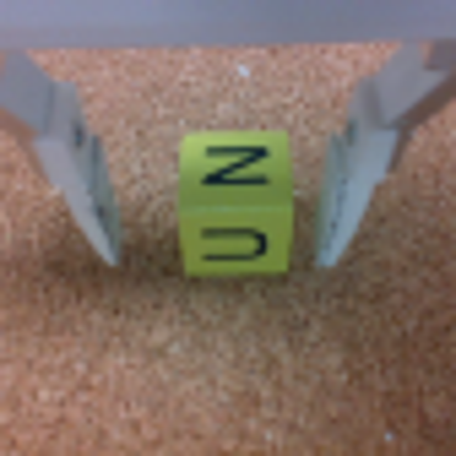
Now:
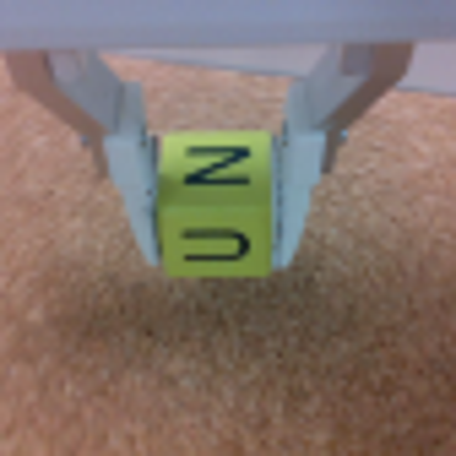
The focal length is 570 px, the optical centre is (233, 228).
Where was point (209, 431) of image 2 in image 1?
[214, 390]
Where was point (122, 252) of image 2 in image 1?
[62, 234]
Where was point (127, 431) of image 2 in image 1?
[124, 416]
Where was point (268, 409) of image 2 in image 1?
[270, 351]
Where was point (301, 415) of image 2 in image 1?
[305, 347]
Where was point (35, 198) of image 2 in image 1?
out of view
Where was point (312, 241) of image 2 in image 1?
hidden
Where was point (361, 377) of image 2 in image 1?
[353, 294]
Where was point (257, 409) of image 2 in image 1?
[259, 354]
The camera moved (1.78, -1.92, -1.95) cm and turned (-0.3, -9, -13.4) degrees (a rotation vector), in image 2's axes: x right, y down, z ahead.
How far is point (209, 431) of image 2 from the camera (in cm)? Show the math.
Same point in image 1: (214, 390)
Lens distortion: small
Corrected for the turn = (214, 390) rotated by (0.3, 9, 13.4) degrees = (266, 389)
Shift in x = 266 - 209 = 57 px
Pixels from centre = 266 - 233 = 33 px
Depth = (focal length * move right - pixels from centre * move ahead) / shift = (570 * 1.78 - 33 * (-1.95)) / 57 = (1014.6 - (-64.35)) / 57 = 1078.95 / 57 = 18.9 cm
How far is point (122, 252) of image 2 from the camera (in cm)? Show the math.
Same point in image 1: (62, 234)
Lens distortion: small
Corrected for the turn = (62, 234) rotated by (0.3, 9, 13.4) degrees = (159, 203)
Shift in y = 203 - 252 = -49 px
Pixels from centre = 203 - 228 = -25 px
Depth = (focal length * move down - pixels from centre * move ahead) / shift = (570 * (-1.92) - (-25) * (-1.95)) / (-49) = (-1094.4 - 48.75) / (-49) = -1143.15 / (-49) = 23.3 cm
